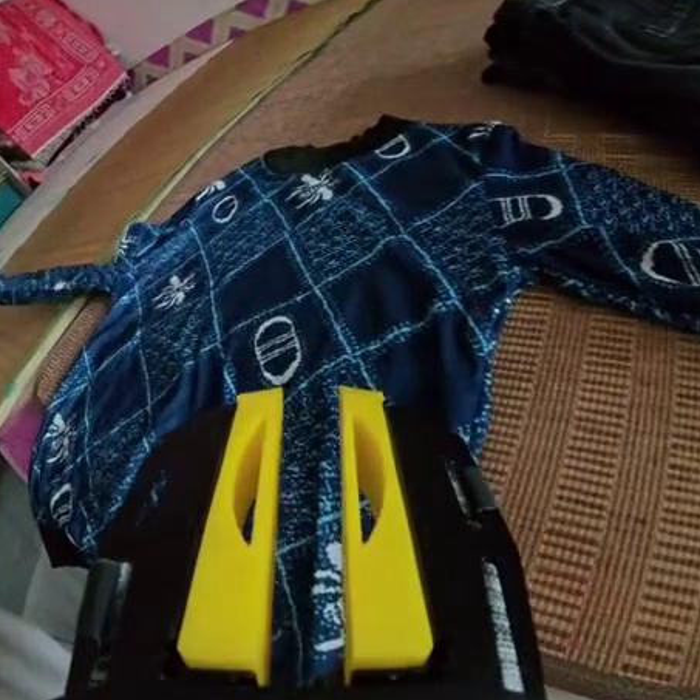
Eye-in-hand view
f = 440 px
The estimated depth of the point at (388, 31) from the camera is 38.8 inches.
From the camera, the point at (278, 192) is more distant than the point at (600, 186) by 8.9 inches.
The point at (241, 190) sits 26.1 inches from the camera.
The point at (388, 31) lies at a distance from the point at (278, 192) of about 29.2 inches.
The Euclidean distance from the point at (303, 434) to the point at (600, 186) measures 14.7 inches.
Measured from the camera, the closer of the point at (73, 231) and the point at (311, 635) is the point at (311, 635).
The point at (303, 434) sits 13.8 inches from the camera.
